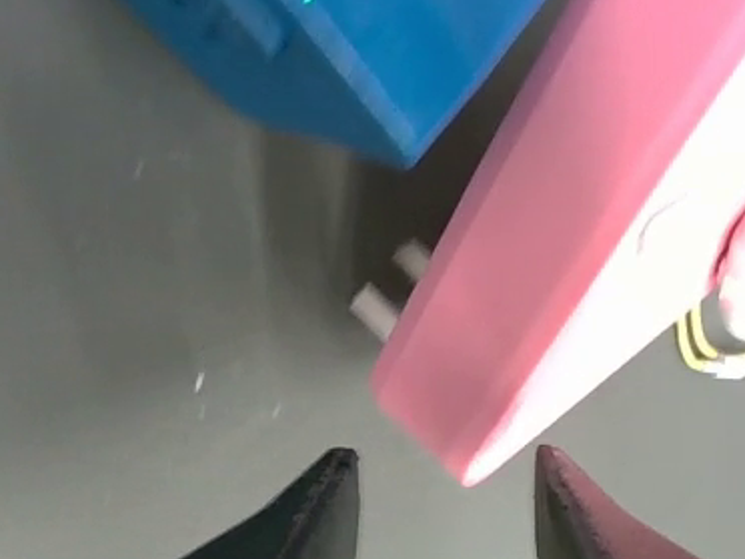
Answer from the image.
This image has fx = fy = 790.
If the pink power strip at pixel [675, 95] slides left in the image, does the sideways gap between it and the blue cube socket at pixel [345, 13] get smaller?
Answer: yes
In photo terms, if a rope tied to the pink power strip at pixel [675, 95] is pulled leftwards, does the pink power strip at pixel [675, 95] move toward the centre or away from the centre?
Answer: toward the centre
